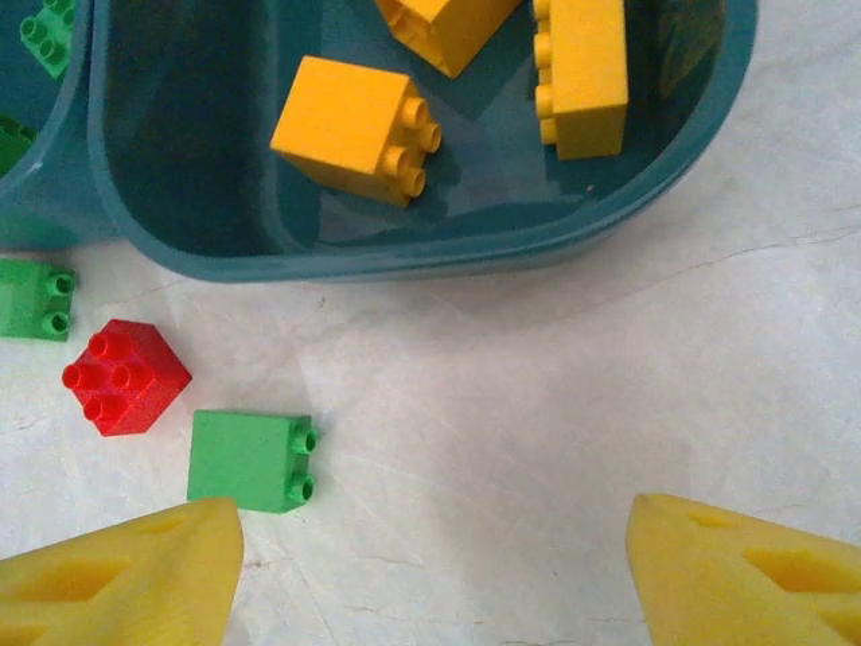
(1) Would the horizontal pixel coordinate of the centre be larger than that of the green brick at pixel <252, 460>?
Solution: yes
(2) Of right or left, which half of the picture lacks the green brick at pixel <252, 460>?
Solution: right
